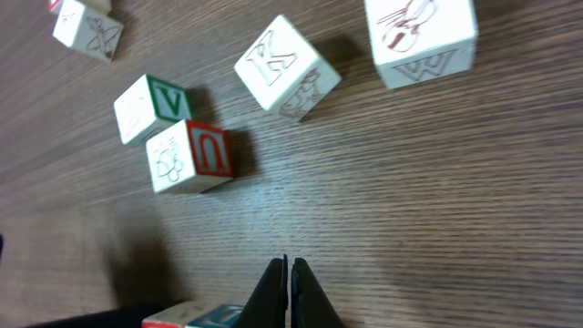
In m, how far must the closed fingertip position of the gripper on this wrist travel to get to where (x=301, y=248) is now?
0.05

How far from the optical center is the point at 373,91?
0.431 feet

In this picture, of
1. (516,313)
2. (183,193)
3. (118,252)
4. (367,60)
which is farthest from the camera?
(118,252)

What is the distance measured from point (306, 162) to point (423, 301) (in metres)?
0.08

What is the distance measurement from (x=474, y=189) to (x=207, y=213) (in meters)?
0.13

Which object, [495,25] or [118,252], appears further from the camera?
[118,252]

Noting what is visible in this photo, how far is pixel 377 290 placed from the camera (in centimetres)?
12.4

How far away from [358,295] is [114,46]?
0.793 ft

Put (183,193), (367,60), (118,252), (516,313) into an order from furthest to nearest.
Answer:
(118,252), (183,193), (367,60), (516,313)

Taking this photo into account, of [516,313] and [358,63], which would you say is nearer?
[516,313]

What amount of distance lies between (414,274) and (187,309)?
115 mm

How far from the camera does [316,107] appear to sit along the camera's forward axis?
143 mm

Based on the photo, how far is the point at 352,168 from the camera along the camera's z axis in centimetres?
13.3

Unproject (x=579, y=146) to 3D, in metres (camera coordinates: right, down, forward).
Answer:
(0.097, -0.006, 0.098)

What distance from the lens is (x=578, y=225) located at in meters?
0.10

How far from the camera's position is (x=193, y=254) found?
0.572ft

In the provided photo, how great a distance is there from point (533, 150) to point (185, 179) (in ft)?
0.46

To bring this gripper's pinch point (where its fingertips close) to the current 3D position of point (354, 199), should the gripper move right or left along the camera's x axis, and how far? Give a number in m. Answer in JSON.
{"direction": "right", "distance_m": 0.030}

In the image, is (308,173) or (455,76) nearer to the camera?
(455,76)

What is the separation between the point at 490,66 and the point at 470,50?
2.1cm

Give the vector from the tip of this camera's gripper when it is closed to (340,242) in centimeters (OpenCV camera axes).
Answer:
(2.3, 0.1, 3.8)

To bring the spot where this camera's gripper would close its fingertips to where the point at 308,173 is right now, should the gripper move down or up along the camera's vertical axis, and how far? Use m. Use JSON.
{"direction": "up", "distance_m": 0.030}

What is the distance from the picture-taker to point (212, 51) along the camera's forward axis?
17.9 cm

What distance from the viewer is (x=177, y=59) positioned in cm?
19.3

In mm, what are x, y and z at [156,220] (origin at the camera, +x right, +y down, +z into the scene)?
(-86, 37, 192)

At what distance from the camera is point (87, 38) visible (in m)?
0.21

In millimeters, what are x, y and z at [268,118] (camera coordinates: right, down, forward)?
(-11, -23, 156)
